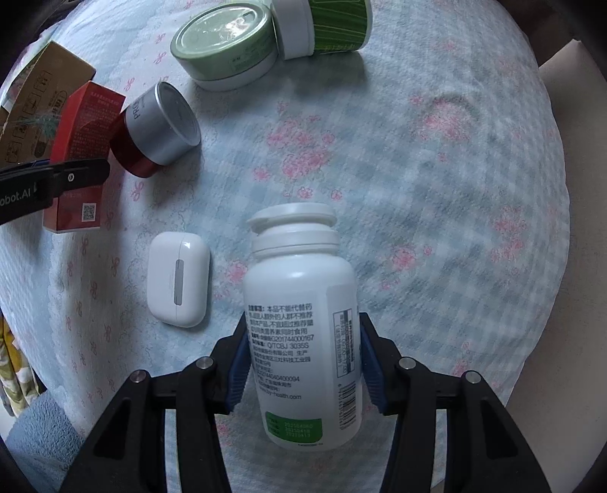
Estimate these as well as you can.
What is the Euclidean distance between the white earbud case seen at <178, 278> and the white pill bottle seen at <303, 322>?
Answer:
~8.7 centimeters
Depth of the white pill bottle seen at <303, 322> from the viewer?
Answer:
8.0 centimeters from the camera.
Please check if the white pill bottle seen at <303, 322>'s width goes beyond 3.4 centimeters. (yes/no)
Answer:
yes
Camera distance of the white earbud case seen at <178, 278>?
Answer:
The depth is 12.4 centimeters.
